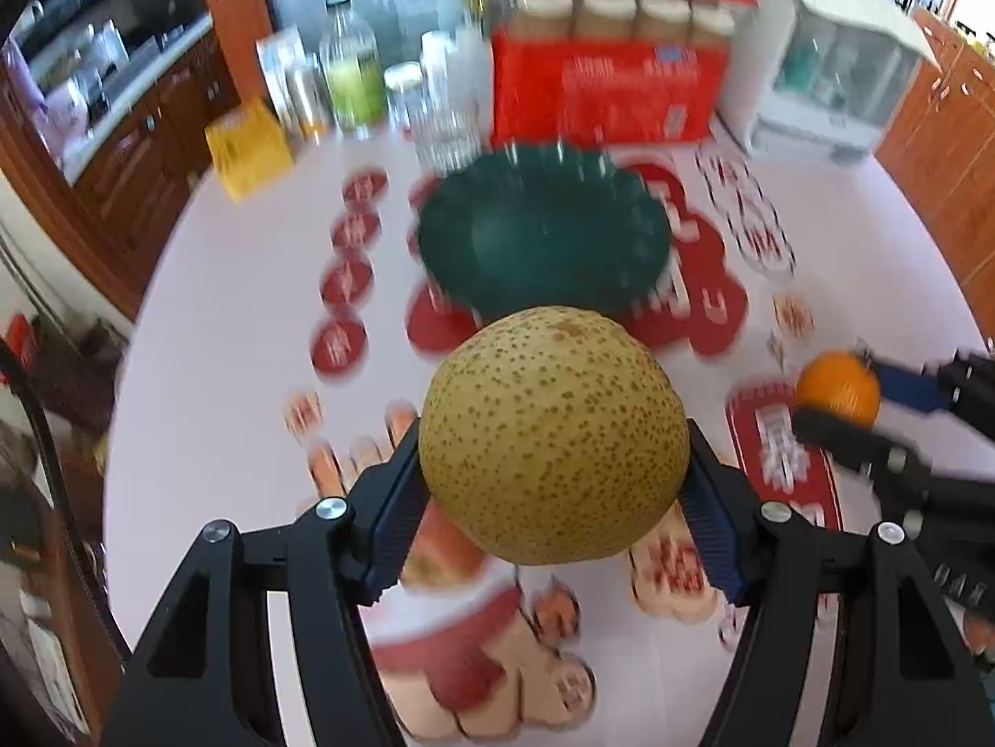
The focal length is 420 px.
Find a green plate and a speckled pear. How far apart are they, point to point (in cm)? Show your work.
Green plate: at (544, 238), depth: about 39.5 cm
Speckled pear: at (552, 436), depth: about 7.3 cm
Gap in the image plane: about 9.6 cm
Depth gap = 39.5 - 7.3 = 32.2 cm
Straight-line distance = sqrt(gap in the image plane^2 + depth gap^2) = sqrt(9.6^2 + 32.2^2) = 33.6 cm
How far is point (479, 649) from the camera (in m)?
0.224
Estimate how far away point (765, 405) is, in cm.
33.0
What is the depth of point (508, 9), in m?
0.327
